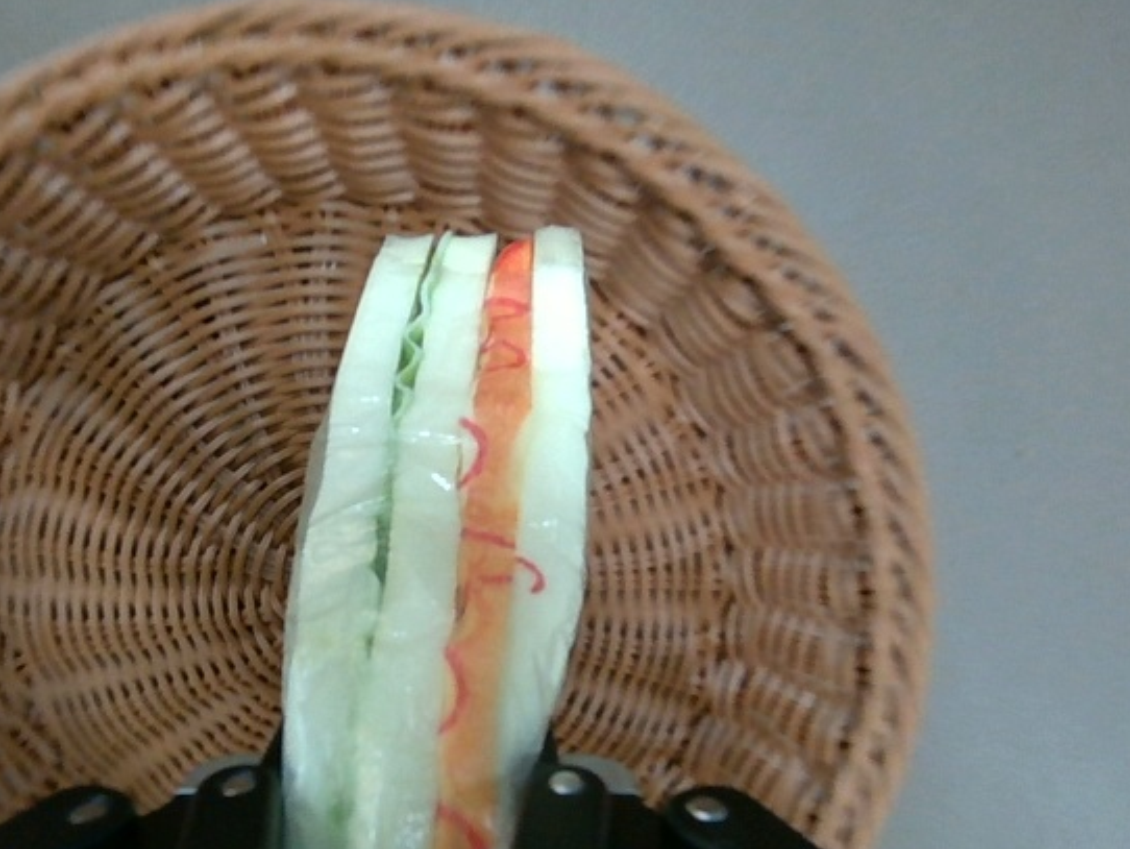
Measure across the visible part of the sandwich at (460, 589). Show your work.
Actual size ≈ 4.9 cm
Edges: (292, 581), (581, 596)
Apparent size = sqrt((581 - 292)^2 + (596 - 581)^2) = 289 px
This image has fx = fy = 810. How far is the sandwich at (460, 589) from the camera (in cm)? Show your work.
Distance from the camera = focal length * actual size / apparent size = 810 * 4.9 / 289 = 13.7 cm
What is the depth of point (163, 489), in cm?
23.4
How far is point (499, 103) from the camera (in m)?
0.179
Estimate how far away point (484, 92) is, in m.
0.178
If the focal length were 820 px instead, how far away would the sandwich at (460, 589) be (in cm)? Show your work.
Distance from the camera = focal length * actual size / apparent size = 820 * 4.9 / 289 = 13.9 cm
